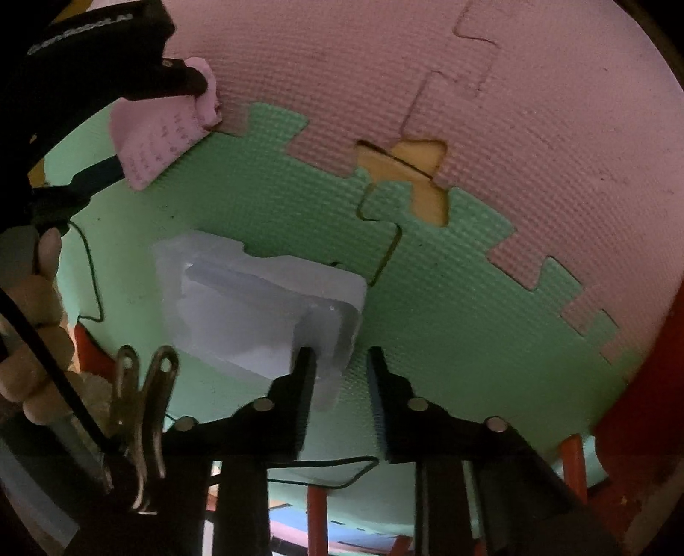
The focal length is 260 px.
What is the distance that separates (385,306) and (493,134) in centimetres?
9.7

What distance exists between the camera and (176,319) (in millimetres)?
139

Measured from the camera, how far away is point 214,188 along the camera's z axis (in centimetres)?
12.6

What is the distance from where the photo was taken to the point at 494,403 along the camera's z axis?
14.2 centimetres

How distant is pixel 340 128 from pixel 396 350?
4.58 inches

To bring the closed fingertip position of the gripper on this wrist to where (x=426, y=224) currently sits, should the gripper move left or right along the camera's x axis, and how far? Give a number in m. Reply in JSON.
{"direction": "right", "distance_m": 0.036}

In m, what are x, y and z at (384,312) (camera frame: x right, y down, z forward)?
(0.022, 0.013, 0.133)

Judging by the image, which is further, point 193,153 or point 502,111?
point 193,153

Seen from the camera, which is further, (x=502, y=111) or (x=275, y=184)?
(x=275, y=184)

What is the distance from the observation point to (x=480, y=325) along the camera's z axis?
0.122 m

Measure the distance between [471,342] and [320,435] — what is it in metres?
0.155

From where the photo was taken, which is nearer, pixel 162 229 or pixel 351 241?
pixel 351 241

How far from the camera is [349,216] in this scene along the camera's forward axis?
0.116 m

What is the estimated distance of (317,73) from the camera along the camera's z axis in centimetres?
8.8

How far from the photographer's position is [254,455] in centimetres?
5.8

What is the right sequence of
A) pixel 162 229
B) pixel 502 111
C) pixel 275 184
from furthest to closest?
pixel 162 229 > pixel 275 184 > pixel 502 111

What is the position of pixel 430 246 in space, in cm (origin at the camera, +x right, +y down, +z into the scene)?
(4.0, -1.8, 11.2)

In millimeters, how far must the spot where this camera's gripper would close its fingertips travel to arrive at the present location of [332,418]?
87

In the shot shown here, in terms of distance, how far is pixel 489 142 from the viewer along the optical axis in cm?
8.4

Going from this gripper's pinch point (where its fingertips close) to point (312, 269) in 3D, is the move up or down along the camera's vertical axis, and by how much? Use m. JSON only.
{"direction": "up", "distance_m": 0.045}

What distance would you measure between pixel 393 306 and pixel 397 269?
0.79 inches

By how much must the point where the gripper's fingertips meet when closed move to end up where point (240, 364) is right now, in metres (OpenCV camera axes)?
(-0.059, 0.008, 0.009)

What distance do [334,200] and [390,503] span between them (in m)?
0.367

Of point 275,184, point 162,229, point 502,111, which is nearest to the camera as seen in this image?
point 502,111

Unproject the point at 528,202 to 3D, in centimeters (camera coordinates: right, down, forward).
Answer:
(8.2, -3.7, 9.0)

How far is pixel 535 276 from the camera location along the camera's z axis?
103 millimetres

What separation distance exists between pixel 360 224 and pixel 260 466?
3.99 inches
